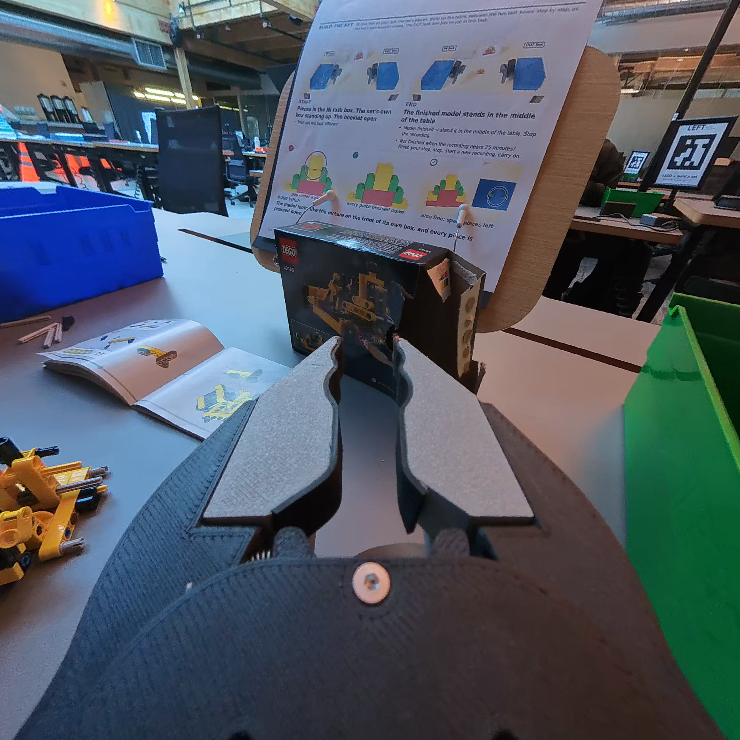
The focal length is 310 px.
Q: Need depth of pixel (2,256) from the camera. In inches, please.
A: 12.3 in
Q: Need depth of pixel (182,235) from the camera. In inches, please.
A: 26.7 in
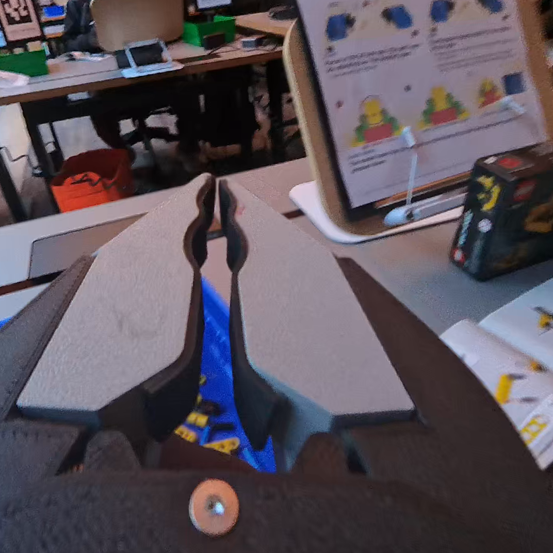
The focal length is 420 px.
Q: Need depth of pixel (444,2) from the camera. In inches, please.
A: 17.6 in
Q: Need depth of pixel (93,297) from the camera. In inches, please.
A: 3.2 in
